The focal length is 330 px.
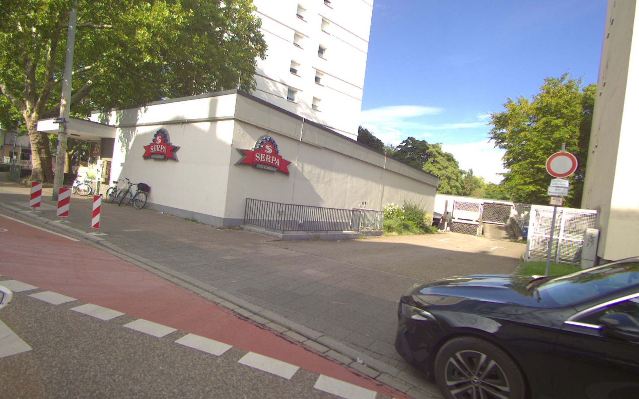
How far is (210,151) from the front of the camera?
1157 centimetres

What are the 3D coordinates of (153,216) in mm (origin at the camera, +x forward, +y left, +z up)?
(12045, 6129, -298)

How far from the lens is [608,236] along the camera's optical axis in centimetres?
927

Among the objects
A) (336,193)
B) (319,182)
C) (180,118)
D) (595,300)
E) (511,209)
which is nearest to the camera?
(595,300)

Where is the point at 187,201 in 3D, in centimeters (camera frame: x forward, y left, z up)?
(1222, 496, 24)

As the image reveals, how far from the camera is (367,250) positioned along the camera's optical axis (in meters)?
10.9

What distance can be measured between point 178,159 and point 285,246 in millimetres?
6371

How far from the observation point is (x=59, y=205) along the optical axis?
8.88 m

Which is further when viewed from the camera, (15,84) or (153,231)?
(15,84)

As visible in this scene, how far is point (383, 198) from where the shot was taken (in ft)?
67.0

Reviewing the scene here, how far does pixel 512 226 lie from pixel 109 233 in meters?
38.2

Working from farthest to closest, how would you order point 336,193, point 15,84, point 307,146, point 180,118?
point 15,84, point 336,193, point 307,146, point 180,118

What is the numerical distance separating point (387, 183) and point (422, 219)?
12.8 feet

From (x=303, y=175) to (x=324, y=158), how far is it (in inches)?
63.2

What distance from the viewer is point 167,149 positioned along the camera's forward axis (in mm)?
12977

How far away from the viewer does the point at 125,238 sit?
788 cm

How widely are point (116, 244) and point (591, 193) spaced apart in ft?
62.6

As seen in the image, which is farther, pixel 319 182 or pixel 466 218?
pixel 466 218

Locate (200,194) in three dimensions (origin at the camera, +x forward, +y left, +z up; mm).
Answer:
(11813, 4343, 502)

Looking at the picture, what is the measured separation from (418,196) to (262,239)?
18.1 m

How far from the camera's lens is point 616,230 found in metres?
9.18

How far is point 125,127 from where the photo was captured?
1563 cm

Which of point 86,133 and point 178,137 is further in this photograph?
point 86,133
